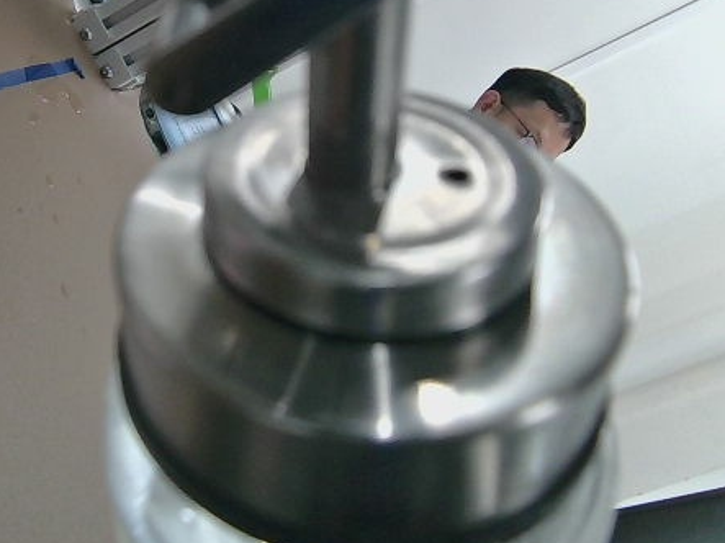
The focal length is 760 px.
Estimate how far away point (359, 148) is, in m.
0.120
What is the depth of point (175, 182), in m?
0.145
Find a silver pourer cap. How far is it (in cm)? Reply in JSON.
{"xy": [388, 396], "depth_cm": 11.1}
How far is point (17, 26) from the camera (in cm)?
51.5
